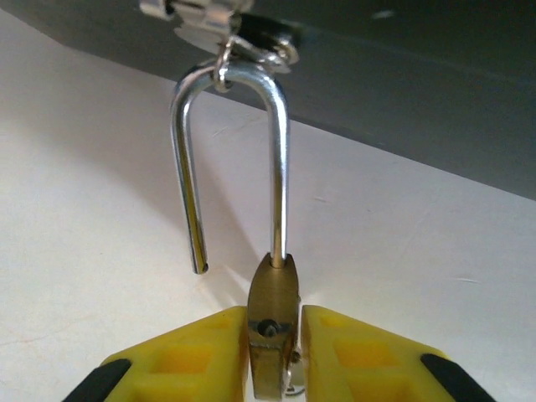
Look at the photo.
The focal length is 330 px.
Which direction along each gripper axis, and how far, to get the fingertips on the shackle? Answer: Left: 7 millimeters / up: 67 millimeters / forward: 0 millimeters.
